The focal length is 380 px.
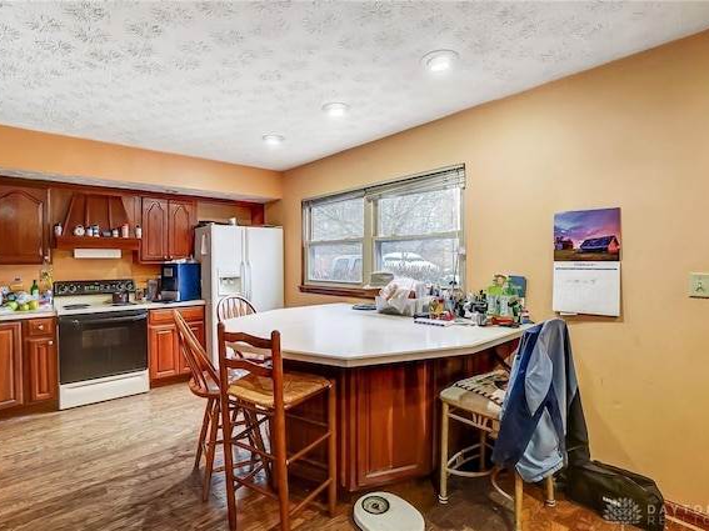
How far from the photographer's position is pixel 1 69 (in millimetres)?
2133

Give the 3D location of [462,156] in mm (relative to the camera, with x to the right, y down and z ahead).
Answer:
(802, -817, 2912)

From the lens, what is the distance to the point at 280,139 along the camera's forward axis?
3.47 m

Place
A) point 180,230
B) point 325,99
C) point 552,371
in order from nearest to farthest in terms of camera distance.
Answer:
point 552,371 < point 325,99 < point 180,230

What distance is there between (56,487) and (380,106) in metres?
3.19

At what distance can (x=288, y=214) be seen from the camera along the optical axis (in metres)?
4.68

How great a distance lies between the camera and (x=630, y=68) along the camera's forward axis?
2.14 meters

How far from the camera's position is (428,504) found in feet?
6.80

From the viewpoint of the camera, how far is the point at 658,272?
6.73 feet

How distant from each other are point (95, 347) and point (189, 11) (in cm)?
312

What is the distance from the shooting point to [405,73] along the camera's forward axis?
7.56ft

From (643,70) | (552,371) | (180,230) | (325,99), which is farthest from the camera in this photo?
(180,230)

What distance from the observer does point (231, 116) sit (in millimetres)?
2943

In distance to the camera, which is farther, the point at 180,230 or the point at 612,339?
the point at 180,230

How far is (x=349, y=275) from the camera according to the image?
3987 millimetres

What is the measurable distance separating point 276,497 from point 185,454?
116cm

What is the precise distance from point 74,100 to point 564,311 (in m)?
3.47

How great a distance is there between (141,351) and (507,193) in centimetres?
362

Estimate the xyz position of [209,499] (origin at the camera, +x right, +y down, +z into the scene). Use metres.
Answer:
(-0.80, 1.29, 2.09)

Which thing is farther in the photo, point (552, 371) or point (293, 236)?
point (293, 236)

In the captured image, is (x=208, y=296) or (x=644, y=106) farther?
(x=208, y=296)

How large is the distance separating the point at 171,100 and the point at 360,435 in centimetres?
249

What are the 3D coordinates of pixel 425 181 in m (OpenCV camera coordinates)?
(0.58, -0.69, 3.18)
